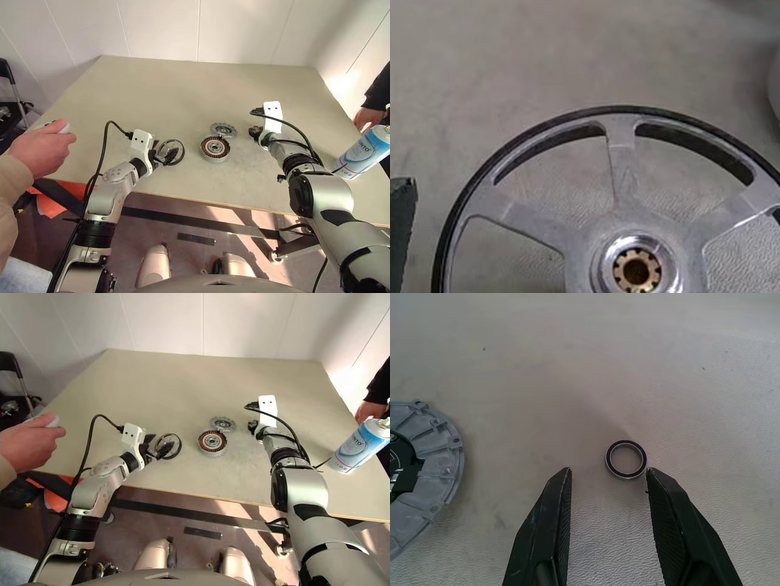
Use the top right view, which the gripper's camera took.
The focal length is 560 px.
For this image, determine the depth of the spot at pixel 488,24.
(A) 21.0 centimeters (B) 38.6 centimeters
A
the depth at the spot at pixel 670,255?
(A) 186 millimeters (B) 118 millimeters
B
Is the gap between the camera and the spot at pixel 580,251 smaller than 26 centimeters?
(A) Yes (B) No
A
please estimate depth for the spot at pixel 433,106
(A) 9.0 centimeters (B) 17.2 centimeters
B
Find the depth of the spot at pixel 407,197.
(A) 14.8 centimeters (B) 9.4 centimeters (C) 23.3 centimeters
B
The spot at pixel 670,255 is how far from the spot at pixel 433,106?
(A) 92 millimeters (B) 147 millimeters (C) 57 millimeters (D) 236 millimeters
A
